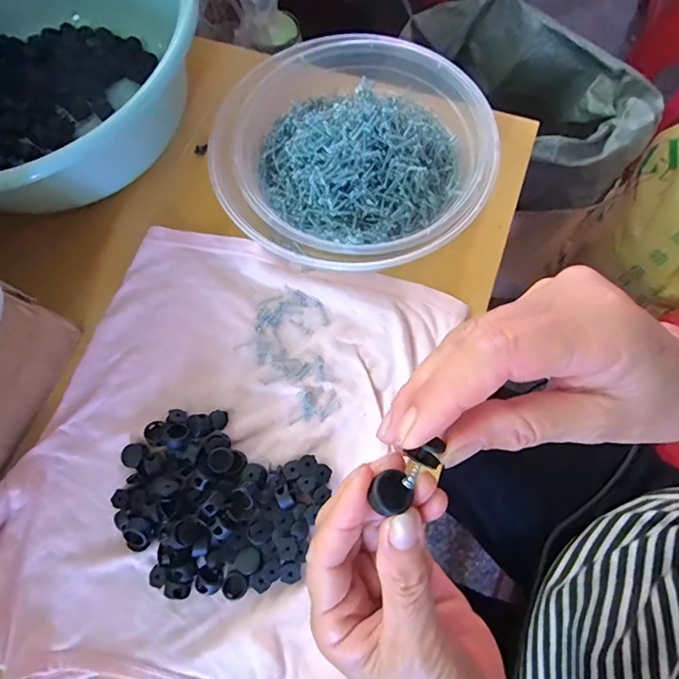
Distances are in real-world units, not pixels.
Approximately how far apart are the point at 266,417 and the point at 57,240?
0.23 m

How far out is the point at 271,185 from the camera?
1.216 ft

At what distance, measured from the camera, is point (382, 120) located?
34.0cm

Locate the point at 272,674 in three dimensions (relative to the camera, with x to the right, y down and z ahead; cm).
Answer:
(-4.2, 21.1, 27.8)

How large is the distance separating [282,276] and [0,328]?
0.623 ft

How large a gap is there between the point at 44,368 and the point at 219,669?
239 millimetres

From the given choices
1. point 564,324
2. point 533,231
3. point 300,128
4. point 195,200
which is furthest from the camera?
point 533,231

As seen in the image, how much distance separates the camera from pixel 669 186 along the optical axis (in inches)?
25.74

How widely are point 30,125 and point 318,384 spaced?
36.0 cm

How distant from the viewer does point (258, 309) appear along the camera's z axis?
355 millimetres

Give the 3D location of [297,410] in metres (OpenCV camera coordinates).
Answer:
(-0.031, 0.053, 0.329)

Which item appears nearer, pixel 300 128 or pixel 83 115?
pixel 300 128

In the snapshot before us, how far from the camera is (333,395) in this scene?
0.33m

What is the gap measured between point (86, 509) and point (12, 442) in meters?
0.07

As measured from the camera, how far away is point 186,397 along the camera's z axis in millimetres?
333

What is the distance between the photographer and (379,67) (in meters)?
0.40

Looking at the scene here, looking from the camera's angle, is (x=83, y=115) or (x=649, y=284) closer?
(x=83, y=115)

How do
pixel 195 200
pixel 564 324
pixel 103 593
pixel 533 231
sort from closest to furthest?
pixel 564 324
pixel 103 593
pixel 195 200
pixel 533 231

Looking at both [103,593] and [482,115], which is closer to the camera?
[103,593]

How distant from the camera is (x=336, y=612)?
19.1cm

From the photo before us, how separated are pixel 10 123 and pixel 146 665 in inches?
18.15

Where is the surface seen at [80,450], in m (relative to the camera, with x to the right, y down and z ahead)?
(-0.191, 0.082, 0.326)

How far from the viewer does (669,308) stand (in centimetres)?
71.8
